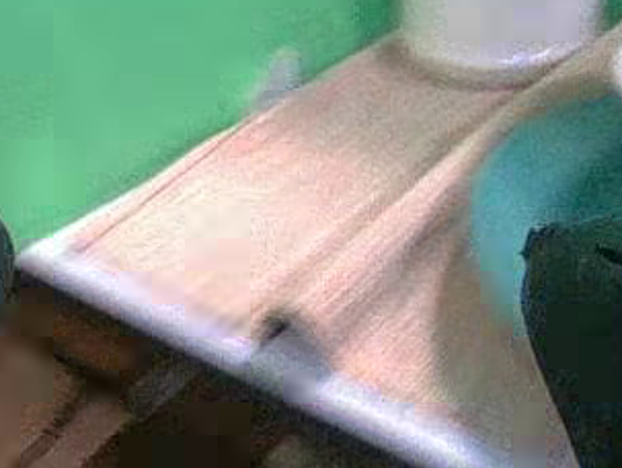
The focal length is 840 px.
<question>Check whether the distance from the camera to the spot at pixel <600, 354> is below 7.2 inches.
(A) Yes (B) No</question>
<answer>A</answer>
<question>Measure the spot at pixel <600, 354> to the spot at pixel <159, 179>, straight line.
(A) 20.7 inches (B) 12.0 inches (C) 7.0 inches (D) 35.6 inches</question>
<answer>B</answer>
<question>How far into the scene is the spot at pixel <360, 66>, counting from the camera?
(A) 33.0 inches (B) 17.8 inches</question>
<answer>B</answer>
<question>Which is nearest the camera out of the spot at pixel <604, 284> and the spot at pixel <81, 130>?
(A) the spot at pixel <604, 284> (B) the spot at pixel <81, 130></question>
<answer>A</answer>
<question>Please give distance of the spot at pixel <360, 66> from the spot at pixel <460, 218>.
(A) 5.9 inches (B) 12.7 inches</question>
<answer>A</answer>
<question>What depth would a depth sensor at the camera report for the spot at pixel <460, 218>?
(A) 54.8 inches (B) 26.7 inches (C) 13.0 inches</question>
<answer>C</answer>
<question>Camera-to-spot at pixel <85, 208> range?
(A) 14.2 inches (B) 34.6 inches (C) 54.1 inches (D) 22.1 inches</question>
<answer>A</answer>
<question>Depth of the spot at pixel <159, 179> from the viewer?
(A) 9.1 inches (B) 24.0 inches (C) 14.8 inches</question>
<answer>C</answer>
